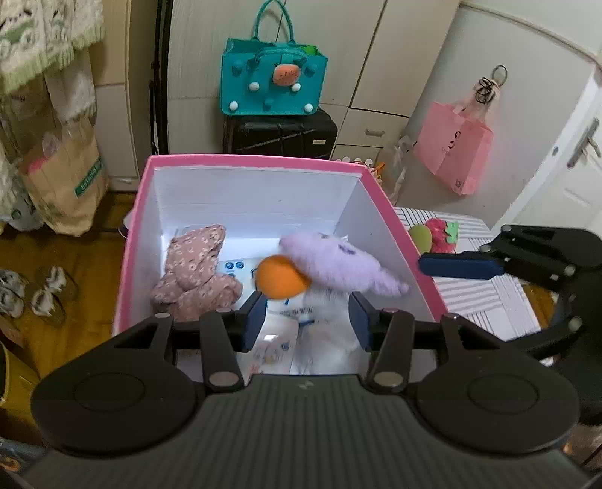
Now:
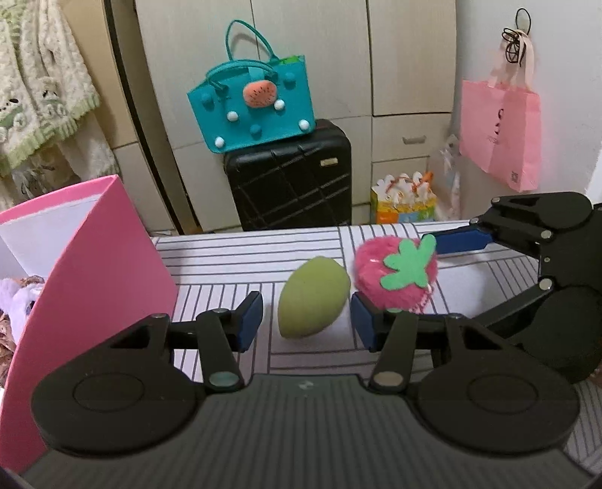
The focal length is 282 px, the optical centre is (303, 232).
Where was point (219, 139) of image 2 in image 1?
[234, 103]
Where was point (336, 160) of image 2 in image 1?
[324, 141]
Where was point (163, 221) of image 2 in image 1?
[127, 167]
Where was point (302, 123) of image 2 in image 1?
[307, 106]
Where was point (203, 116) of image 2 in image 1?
[228, 80]
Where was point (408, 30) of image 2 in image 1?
[401, 47]
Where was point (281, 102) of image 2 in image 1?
[298, 86]
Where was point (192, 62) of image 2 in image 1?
[216, 22]
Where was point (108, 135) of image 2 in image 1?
[94, 71]
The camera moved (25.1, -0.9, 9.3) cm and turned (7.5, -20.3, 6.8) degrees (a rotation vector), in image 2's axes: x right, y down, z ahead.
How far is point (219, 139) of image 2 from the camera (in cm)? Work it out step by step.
Match in image 1: (234, 103)
Lens distortion: too large to triangulate
Depth ≈ 67.1 cm
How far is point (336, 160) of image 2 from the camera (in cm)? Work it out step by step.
Match in image 1: (324, 141)
Lens distortion: small
Corrected for the turn = (324, 141) rotated by (-7.5, 20.3, -6.8) degrees = (419, 166)
Disparity in x = 419 - 336 = 83 px
Pixels from centre = 419 - 303 = 116 px
Depth = (focal length · move right - pixels from centre · move ahead) / disparity = (282 · 25.1 - 116 · 9.3) / 83 = (7078.2 - 1078.8) / 83 = 5999.4 / 83 = 72.3 cm
